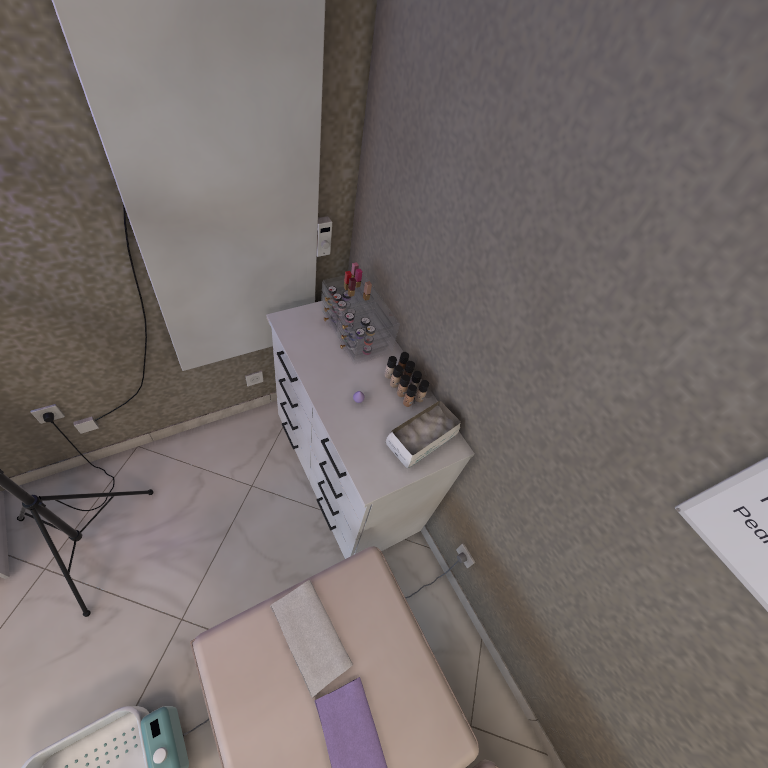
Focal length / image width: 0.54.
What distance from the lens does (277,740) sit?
1.087 metres

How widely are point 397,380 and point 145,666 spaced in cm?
142.5

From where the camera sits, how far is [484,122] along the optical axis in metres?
0.981

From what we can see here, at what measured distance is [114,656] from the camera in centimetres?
161.2

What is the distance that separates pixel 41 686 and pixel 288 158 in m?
2.013

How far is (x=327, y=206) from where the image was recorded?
160.1 centimetres

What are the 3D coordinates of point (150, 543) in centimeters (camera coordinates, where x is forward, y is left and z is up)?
(186.1, 100.9, -68.9)

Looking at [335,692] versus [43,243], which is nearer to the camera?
[335,692]

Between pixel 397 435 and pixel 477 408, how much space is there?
271mm

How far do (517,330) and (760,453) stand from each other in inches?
21.28

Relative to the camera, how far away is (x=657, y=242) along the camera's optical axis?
0.733 m

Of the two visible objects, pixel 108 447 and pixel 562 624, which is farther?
pixel 108 447

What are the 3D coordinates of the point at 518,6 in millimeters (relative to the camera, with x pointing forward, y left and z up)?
(823, -257, 721)

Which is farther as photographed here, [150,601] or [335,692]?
[150,601]

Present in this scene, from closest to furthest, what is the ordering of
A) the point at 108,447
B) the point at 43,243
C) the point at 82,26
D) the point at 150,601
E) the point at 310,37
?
the point at 82,26
the point at 310,37
the point at 43,243
the point at 150,601
the point at 108,447

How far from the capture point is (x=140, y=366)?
1749 millimetres

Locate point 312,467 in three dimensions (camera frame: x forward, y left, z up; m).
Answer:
(1.881, 0.312, -0.365)

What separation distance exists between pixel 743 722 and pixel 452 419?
955 millimetres

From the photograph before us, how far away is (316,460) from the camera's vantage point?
1762 mm

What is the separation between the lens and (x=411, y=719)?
3.784 ft

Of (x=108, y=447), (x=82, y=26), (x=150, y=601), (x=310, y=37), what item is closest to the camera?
(x=82, y=26)

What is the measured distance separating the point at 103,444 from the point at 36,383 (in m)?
0.506

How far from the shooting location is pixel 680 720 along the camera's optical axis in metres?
1.015
